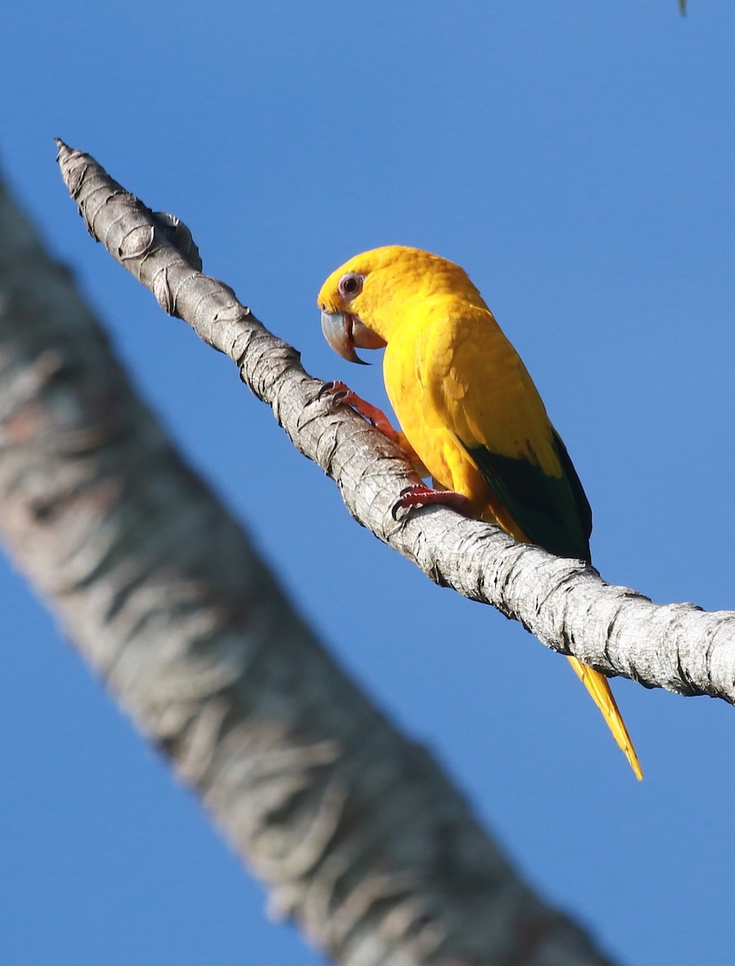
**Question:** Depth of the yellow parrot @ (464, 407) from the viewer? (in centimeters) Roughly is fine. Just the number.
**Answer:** 91

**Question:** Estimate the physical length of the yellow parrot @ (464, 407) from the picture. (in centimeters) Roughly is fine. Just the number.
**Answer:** 33

